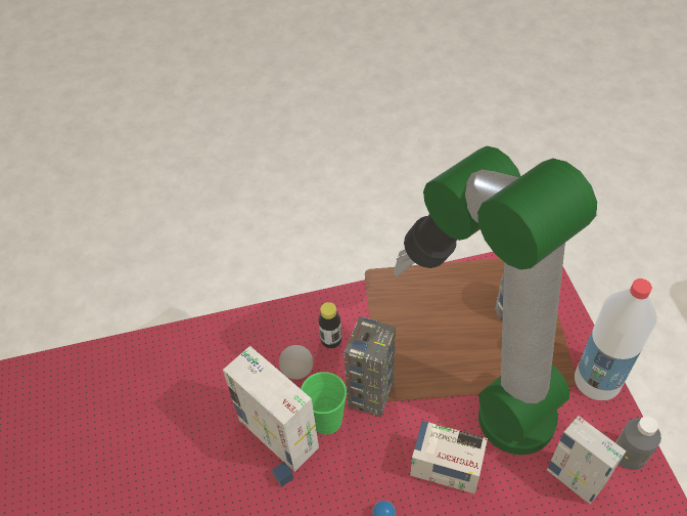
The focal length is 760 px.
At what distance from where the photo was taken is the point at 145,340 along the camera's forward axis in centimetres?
155.9

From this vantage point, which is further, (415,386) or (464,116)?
(464,116)

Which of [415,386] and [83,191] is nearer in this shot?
[415,386]

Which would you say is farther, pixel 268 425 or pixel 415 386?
pixel 415 386

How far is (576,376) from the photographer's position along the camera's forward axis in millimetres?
1458

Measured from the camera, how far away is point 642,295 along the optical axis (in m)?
1.214

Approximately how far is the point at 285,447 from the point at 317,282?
1162 millimetres

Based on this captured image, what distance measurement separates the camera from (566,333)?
5.029 ft

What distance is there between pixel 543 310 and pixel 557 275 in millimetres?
66

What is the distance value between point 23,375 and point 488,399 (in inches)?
36.18

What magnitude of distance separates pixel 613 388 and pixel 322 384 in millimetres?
537

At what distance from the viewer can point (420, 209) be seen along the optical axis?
2614 millimetres

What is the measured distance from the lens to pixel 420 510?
1325 millimetres

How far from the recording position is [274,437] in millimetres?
1321

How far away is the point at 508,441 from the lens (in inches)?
53.48

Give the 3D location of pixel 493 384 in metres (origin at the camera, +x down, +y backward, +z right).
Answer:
(0.221, -1.329, 0.262)

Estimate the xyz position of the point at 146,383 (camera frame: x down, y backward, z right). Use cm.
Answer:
(24.8, -149.8, -39.0)

